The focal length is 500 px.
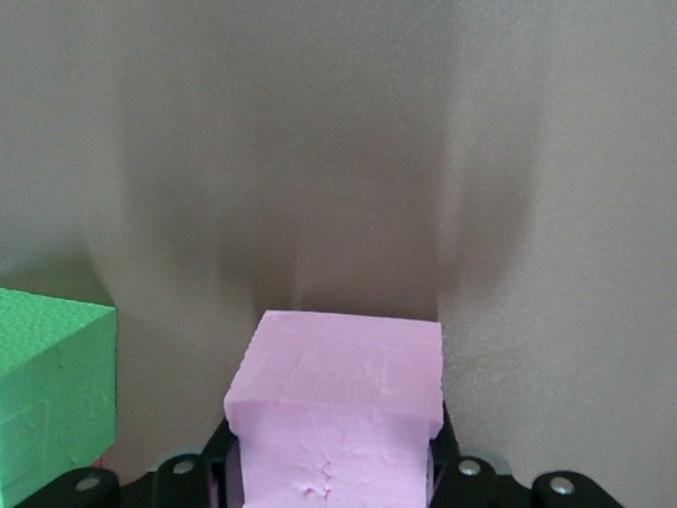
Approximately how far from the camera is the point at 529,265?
17.5cm

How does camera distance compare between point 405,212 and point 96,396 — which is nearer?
point 405,212

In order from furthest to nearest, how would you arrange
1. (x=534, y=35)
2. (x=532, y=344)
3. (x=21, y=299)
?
(x=21, y=299)
(x=532, y=344)
(x=534, y=35)

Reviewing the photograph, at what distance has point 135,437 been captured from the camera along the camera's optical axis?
0.718ft

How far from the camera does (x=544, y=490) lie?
0.104 m

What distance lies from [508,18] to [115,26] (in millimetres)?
133

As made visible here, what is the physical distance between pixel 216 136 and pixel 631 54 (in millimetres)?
142

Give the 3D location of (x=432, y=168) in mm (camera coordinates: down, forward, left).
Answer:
(-30, 172, -33)

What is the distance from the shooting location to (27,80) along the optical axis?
18.7 centimetres

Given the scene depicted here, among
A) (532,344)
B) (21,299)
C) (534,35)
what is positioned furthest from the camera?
(21,299)

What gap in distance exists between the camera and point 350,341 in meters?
0.164

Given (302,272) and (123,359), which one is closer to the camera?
(302,272)

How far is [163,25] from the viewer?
0.174 meters

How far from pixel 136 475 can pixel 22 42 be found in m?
0.178

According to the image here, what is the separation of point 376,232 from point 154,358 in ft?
0.345

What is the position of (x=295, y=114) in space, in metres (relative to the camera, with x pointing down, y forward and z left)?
(-0.049, 0.175, 0.015)

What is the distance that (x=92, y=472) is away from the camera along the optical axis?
11.3 centimetres

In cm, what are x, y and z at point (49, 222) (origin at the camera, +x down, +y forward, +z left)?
(-1.2, 20.0, 11.1)

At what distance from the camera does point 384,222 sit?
0.588 ft

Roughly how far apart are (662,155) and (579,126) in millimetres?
29

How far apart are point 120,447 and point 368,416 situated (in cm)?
14.0

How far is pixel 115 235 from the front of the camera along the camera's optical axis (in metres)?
0.197

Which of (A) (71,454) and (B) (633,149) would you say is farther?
(A) (71,454)
